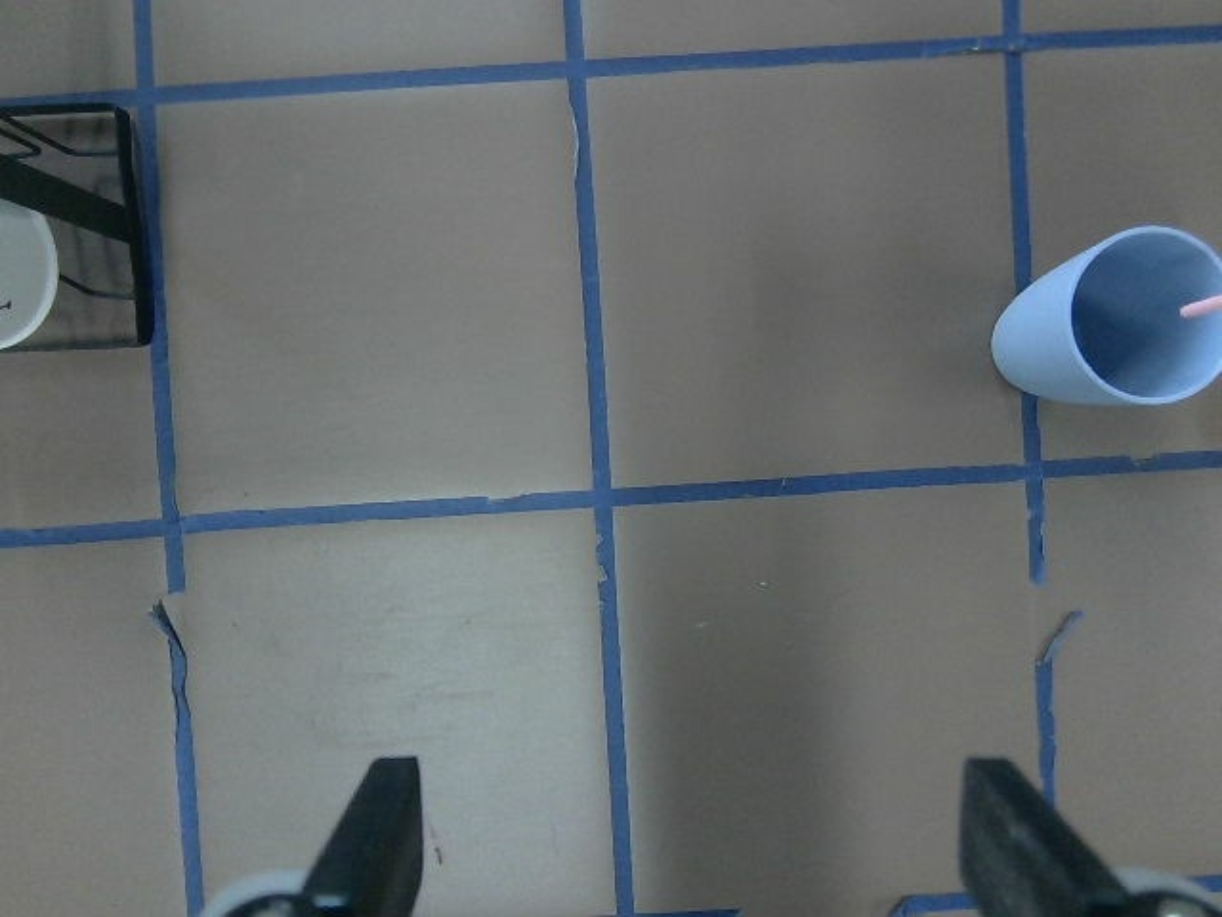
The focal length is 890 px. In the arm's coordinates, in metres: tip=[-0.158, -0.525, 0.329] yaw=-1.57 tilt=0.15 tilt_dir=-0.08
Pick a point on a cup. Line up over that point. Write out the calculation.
Cup: at (1096, 333)
Where the gripper would land: (638, 587)
Offset right in the picture ≈ 0.250 m
Offset up in the picture ≈ 0.134 m
Picture right, in the arm's axes = (cos(yaw), sin(yaw)) = (cos(-1.57), sin(-1.57)) = (0.001, -1.000)
Picture up, in the arm's axes = (-sin(yaw), cos(yaw)) = (1.000, 0.001)
Move = offset right × picture right + offset up × picture up = 0.250 × (0.001, -1.000) + 0.134 × (1.000, 0.001) = (0.134, -0.250) m
Target = tip + move = (-0.158, -0.525) + (0.134, -0.250) = (-0.024, -0.775) m
Length of the move = √(0.134² + (-0.250)²) = 0.284 m
Lined up before moving (within 0.02 m)? 0.284 ≥ 0.02, so no
